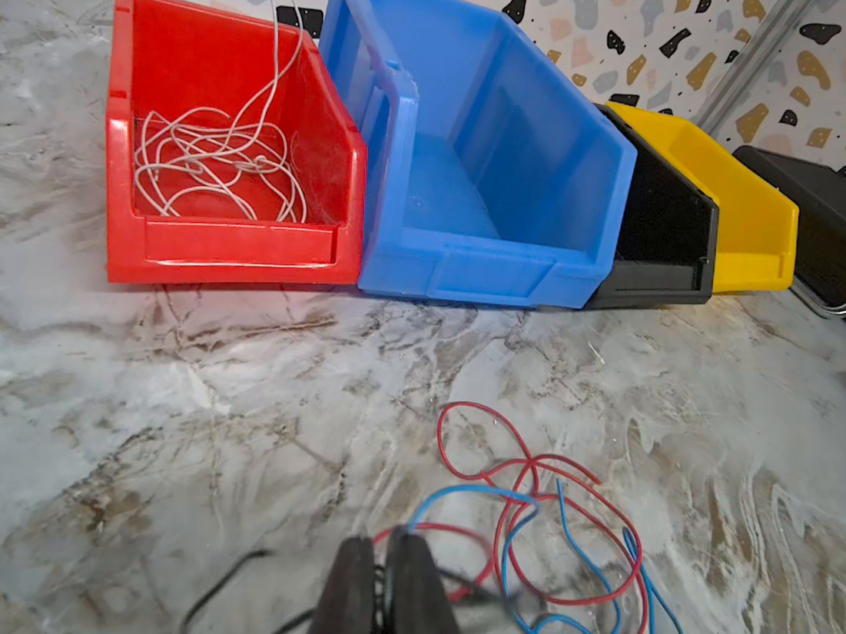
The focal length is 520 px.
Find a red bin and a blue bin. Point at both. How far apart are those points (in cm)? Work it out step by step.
Red bin: at (191, 55), depth ≈ 33.1 cm
Blue bin: at (499, 161), depth ≈ 40.8 cm
Gap across the image ≈ 22.0 cm
Depth gap = 40.8 - 33.1 = 7.7 cm
Straight-line distance = √(gap across the image² + depth gap²) = √(22.0² + 7.7²) = 23.3 cm
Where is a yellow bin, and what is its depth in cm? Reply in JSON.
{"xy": [755, 213], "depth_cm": 45.6}
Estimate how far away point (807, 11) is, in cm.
72.2
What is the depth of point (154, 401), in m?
0.217
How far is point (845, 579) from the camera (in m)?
0.278
